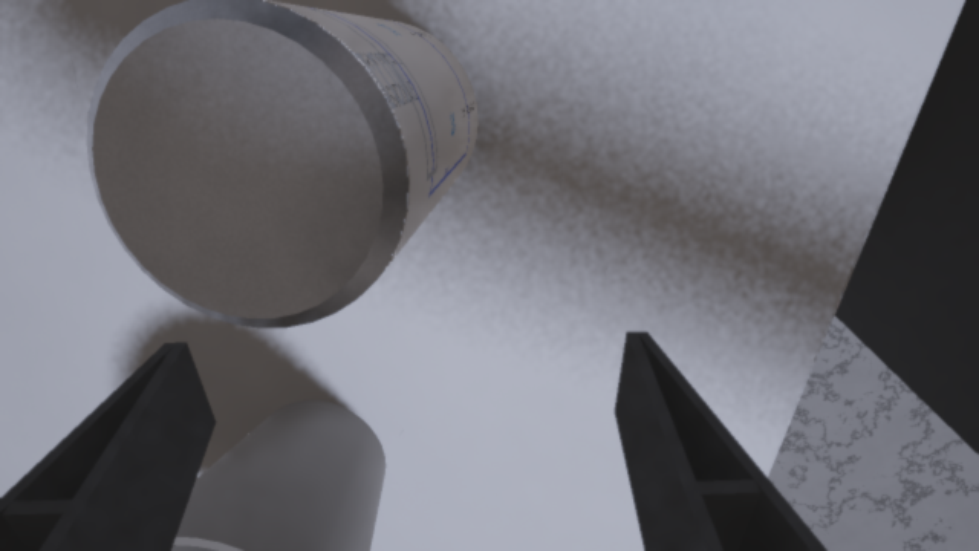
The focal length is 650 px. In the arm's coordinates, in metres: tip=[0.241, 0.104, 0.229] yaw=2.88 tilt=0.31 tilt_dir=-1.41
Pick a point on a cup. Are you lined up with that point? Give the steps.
Cup: at (291, 485)
Going straight down, the gripper lands at: (499, 183)
Offset right in the picture ≈ -0.066 m
Offset up in the picture ≈ -0.091 m
Picture right, in the arm's axes = (cos(yaw), sin(yaw)) = (cos(2.88), sin(2.88)) = (-0.966, 0.259)
Picture up, in the arm's axes = (-sin(yaw), cos(yaw)) = (-0.259, -0.966)
Move = offset right × picture right + offset up × picture up = -0.066 × (-0.966, 0.259) + (-0.091) × (-0.259, -0.966) = (0.087, 0.071) m
Target = tip + move = (0.241, 0.104) + (0.087, 0.071) = (0.328, 0.175) m
Length of the move = √(0.087² + 0.071²) = 0.112 m
Lined up (within 0.02 m)? 0.112 ≥ 0.02, so no
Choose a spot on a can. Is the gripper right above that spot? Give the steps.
Can: at (274, 152)
Going straight down, the gripper lands at: (499, 183)
Offset right in the picture ≈ -0.032 m
Offset up in the picture ≈ 0.030 m
Picture right, in the arm's axes = (cos(yaw), sin(yaw)) = (cos(2.88), sin(2.88)) = (-0.966, 0.259)
Picture up, in the arm's axes = (-sin(yaw), cos(yaw)) = (-0.259, -0.966)
Move = offset right × picture right + offset up × picture up = -0.032 × (-0.966, 0.259) + 0.030 × (-0.259, -0.966) = (0.023, -0.037) m
Target = tip + move = (0.241, 0.104) + (0.023, -0.037) = (0.264, 0.067) m
Length of the move = √(0.023² + (-0.037)²) = 0.044 m
Lined up (within 0.02 m)? 0.044 ≥ 0.02, so no
